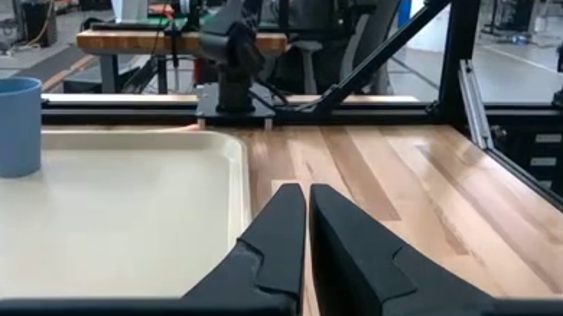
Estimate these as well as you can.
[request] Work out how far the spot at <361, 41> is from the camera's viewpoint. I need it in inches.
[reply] 63.3
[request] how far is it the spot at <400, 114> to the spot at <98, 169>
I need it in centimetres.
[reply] 48.3
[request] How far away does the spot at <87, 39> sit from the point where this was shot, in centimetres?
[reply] 170.0
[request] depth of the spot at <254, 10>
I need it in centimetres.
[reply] 71.0
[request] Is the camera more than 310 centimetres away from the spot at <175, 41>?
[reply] No
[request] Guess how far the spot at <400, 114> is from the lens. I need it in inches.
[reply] 31.0
